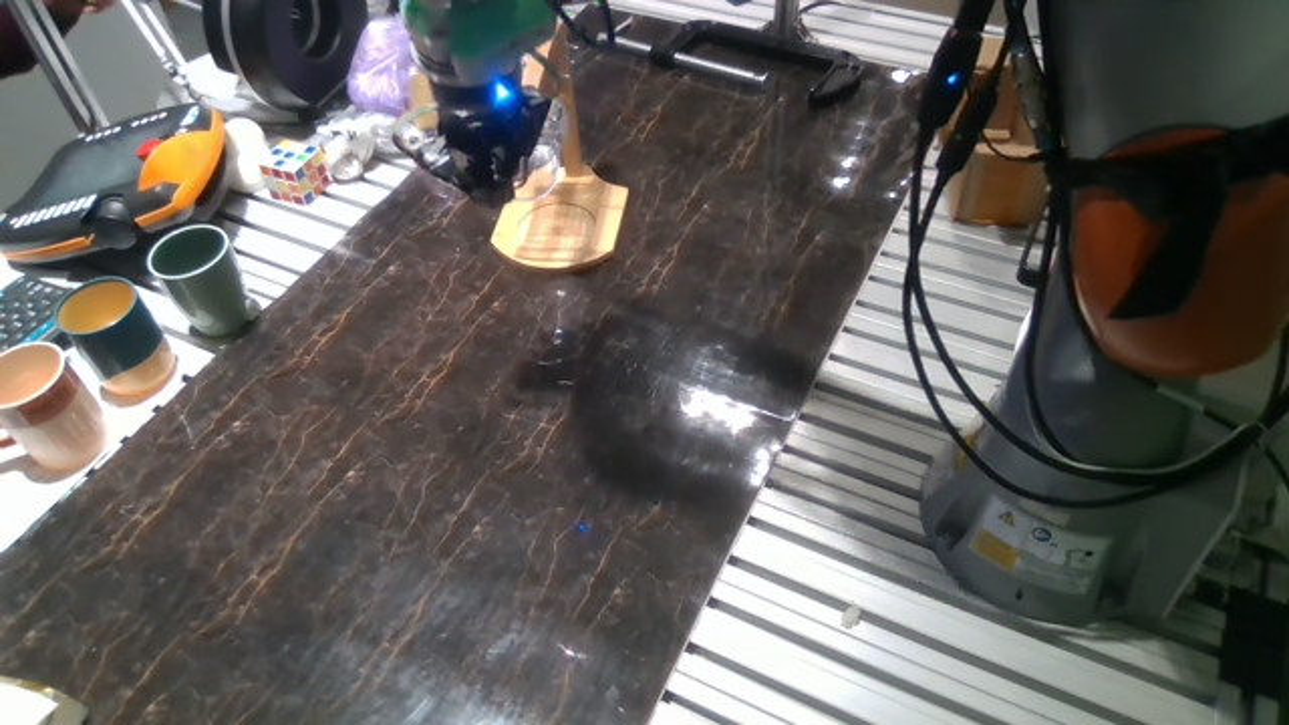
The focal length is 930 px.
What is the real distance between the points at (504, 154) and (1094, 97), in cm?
50.0
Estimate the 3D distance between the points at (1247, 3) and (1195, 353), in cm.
17.0
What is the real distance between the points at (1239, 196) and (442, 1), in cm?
49.7
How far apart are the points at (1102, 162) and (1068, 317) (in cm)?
9.7
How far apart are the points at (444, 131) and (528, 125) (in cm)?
8.5
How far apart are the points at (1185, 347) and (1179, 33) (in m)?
0.157
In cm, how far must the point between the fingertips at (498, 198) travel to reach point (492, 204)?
1.5
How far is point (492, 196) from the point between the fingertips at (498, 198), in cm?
2.7
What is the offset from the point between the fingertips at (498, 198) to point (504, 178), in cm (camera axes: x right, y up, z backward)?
1.0, 1.3, 3.0
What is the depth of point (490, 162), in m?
0.811
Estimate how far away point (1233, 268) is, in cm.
45.6
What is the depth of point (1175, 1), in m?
0.423
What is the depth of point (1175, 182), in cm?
45.4
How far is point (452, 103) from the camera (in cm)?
73.1
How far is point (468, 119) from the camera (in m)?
0.743
